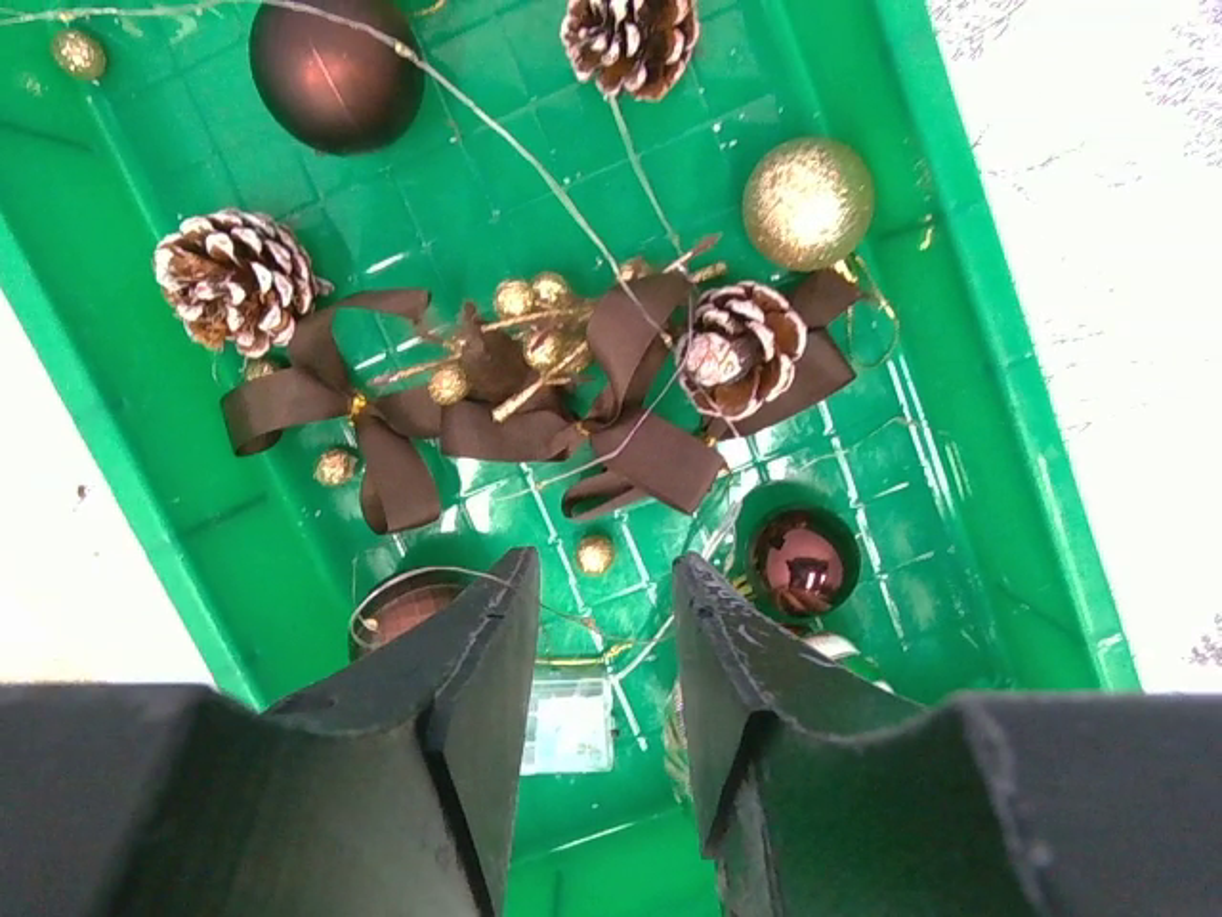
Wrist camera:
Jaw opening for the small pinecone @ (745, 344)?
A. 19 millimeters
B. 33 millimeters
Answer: B
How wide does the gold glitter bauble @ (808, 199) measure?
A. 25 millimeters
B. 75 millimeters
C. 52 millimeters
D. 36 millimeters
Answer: D
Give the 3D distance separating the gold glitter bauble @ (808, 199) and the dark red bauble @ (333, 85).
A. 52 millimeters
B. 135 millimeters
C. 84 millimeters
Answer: B
